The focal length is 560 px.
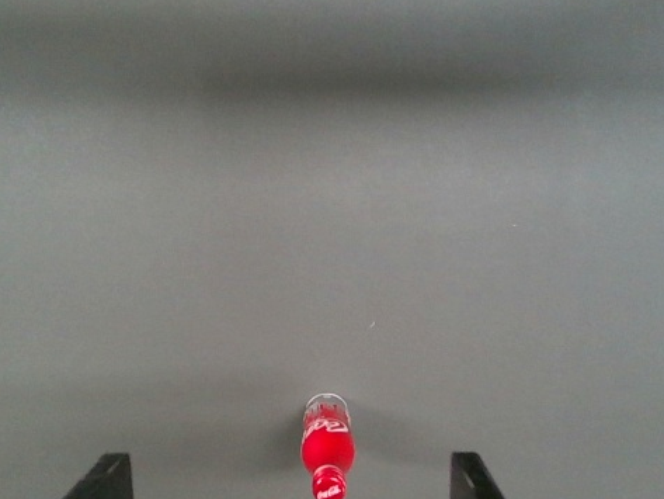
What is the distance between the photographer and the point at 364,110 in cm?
62.1

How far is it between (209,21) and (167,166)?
162 millimetres

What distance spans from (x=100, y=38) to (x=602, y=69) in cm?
54.5

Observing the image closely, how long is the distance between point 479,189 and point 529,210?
0.201ft

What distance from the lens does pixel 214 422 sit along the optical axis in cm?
63.7

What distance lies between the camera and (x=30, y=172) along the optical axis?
2.026ft

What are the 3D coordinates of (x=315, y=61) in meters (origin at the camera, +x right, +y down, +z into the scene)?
(-0.019, -0.205, 0.617)

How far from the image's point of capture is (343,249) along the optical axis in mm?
631

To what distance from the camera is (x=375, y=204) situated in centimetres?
62.8

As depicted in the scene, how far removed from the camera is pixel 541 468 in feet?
2.137

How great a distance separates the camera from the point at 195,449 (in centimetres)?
63.9

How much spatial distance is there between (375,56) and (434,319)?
0.981 feet

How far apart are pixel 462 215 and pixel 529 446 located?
0.923 ft

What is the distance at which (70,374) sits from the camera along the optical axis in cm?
63.4

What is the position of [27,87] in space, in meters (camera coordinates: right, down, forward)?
(-0.332, -0.176, 0.612)

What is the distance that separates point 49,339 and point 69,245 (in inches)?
4.37

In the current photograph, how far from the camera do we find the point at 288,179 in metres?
0.625

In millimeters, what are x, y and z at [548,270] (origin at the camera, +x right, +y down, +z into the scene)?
(243, 24, 633)
